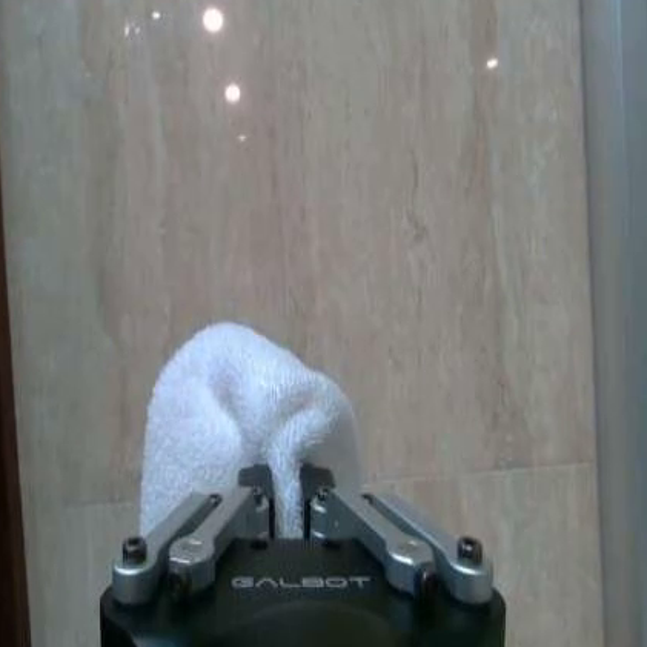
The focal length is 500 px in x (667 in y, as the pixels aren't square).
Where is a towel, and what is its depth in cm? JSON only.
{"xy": [242, 424], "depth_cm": 21.1}
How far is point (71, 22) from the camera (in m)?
0.431
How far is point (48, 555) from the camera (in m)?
0.439
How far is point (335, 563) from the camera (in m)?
0.140
